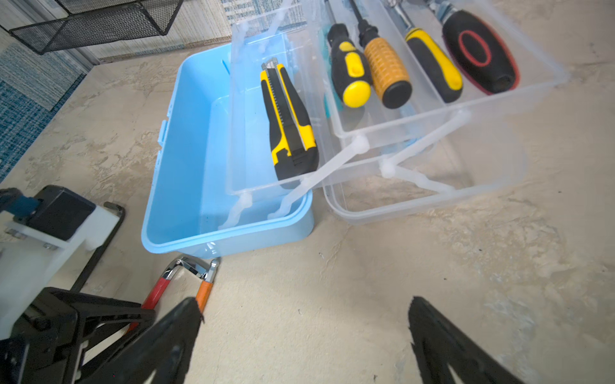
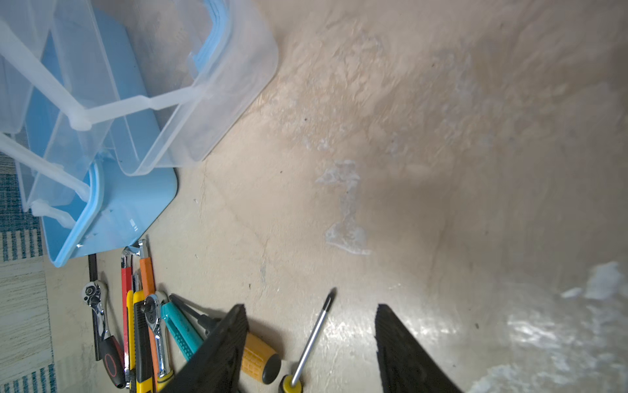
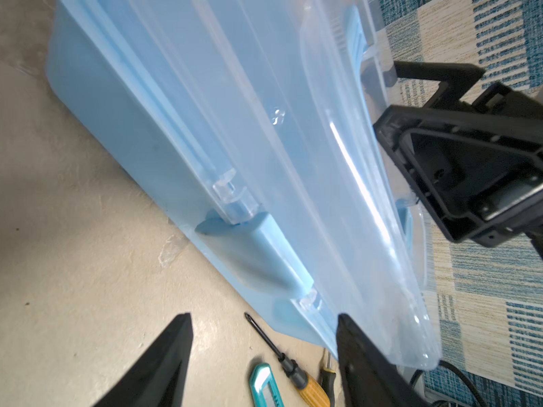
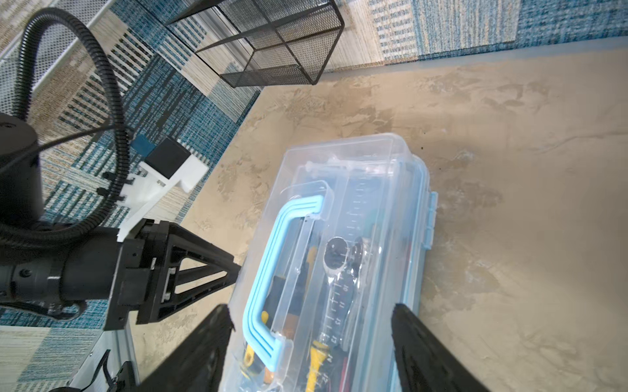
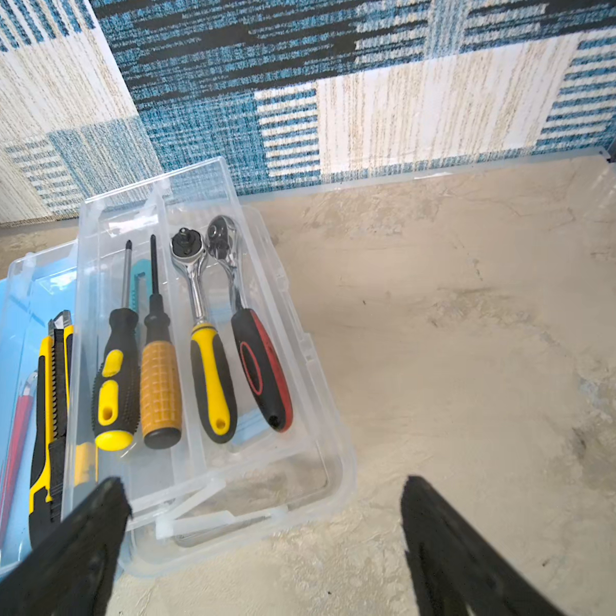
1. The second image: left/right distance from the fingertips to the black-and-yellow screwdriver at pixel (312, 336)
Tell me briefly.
Roughly 0.003 m right for the black-and-yellow screwdriver at pixel (312, 336).
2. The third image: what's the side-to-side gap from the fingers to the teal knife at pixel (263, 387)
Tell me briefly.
Looks like 0.003 m right.
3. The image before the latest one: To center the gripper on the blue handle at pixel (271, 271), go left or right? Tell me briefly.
Hmm, left.
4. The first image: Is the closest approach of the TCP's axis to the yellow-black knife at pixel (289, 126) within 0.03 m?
No
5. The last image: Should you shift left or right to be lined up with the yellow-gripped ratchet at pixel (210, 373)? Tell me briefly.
Should be left.
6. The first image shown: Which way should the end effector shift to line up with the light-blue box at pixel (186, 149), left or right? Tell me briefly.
My answer: left.
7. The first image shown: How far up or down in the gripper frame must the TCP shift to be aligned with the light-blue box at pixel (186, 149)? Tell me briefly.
0.006 m up in the wrist view.
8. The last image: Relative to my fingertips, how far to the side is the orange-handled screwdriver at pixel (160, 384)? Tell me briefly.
Roughly 0.054 m left for the orange-handled screwdriver at pixel (160, 384).
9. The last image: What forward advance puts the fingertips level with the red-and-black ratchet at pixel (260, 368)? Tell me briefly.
Around 0.091 m to go.
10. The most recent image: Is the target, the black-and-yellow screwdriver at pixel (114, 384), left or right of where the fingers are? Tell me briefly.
Left!
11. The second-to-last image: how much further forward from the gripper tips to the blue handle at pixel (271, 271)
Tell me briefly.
About 0.093 m, forward only.
